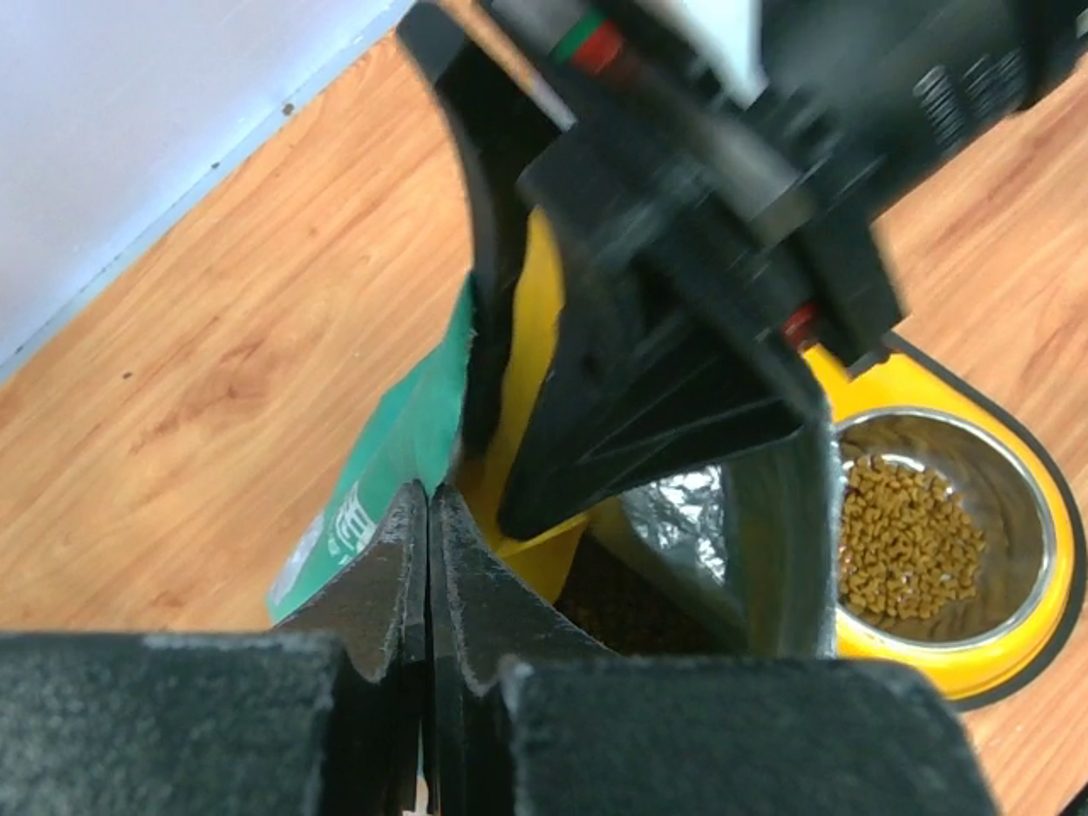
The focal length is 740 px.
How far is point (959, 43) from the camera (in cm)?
10.6
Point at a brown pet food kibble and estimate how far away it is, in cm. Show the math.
Pixel: (912, 543)
Endpoints: (905, 619), (919, 471)
Apparent size = √((919 - 905)² + (619 - 471)²) = 149 px
Actual size ≈ 9.0 cm
Distance = focal length · actual size / apparent size = 740 · 9.0 / 149 = 44.7 cm
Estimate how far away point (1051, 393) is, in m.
0.47
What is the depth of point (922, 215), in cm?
51.1
